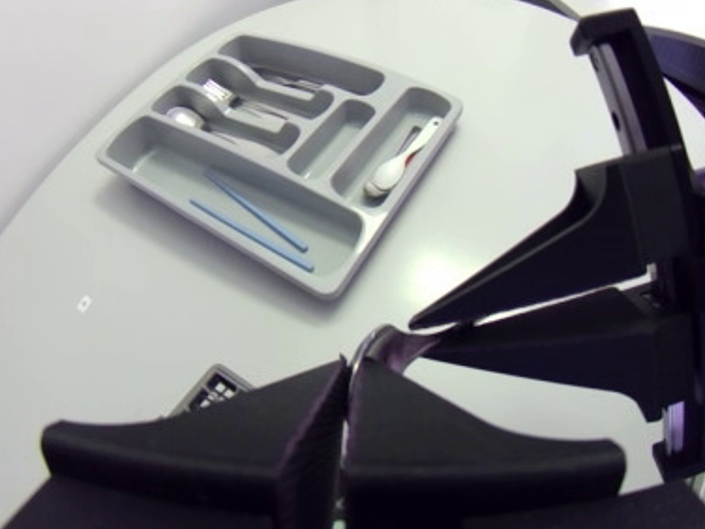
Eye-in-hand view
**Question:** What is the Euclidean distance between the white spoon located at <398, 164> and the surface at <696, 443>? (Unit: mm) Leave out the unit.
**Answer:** 387

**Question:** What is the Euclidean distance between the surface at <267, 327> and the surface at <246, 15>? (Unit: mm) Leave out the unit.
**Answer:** 716

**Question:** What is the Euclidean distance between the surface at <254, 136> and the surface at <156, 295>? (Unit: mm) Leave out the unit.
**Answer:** 221

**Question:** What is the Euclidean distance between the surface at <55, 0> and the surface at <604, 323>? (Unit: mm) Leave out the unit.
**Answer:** 707

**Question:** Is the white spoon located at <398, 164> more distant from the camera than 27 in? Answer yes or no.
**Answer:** No

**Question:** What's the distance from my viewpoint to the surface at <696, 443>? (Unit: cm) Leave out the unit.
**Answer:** 10.5

